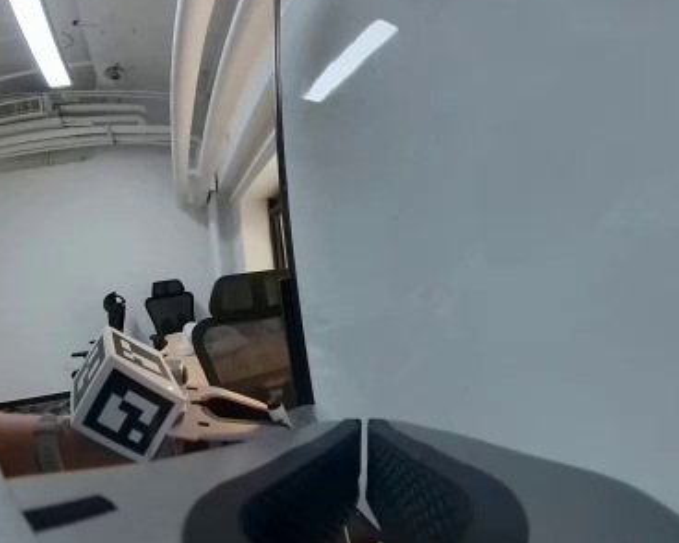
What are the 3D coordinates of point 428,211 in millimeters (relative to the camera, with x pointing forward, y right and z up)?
(164, 54, 37)

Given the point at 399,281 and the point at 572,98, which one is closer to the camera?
the point at 572,98

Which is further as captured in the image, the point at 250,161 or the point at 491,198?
the point at 250,161

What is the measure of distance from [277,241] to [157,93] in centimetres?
213.0

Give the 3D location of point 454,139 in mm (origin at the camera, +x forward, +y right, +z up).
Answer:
(141, 63, 75)

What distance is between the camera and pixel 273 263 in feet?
8.010

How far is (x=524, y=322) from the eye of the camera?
117 millimetres

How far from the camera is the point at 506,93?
110 millimetres

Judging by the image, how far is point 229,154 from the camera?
1893mm

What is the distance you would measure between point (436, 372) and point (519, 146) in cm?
14.3

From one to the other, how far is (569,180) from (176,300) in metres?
3.092

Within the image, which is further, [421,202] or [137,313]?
[137,313]

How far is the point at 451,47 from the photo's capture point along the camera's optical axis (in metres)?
0.130

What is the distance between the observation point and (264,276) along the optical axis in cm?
108.4

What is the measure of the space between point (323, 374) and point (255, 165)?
186.3cm

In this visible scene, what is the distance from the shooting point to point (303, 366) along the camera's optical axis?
36.9 cm

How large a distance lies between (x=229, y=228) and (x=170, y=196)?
2.905 ft

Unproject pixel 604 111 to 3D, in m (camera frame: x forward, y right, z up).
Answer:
(0.074, 0.102, 0.066)

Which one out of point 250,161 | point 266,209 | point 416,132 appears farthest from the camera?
point 266,209

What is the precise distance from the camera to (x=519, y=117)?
0.107 meters

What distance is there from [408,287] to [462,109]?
0.116 meters

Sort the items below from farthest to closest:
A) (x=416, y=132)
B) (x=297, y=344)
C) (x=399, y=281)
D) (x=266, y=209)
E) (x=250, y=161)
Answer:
(x=266, y=209)
(x=250, y=161)
(x=297, y=344)
(x=399, y=281)
(x=416, y=132)

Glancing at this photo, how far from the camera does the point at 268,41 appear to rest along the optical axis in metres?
0.878
